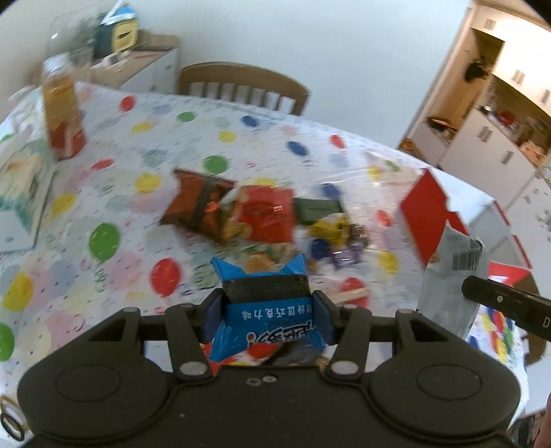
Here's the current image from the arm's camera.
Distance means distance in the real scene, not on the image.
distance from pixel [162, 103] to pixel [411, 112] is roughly one hundred twenty-seven centimetres
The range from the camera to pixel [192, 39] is eighty-six centimetres.
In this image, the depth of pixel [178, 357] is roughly six centimetres.
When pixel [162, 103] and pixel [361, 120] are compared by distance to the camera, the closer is pixel [162, 103].
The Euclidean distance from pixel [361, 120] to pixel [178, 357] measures one hundred forty centimetres.
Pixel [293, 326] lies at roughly thirteen centimetres from the camera.
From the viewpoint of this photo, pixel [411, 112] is one hundred fourteen centimetres away.
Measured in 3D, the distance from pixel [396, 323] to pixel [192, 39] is one hundred twenty-five centimetres.
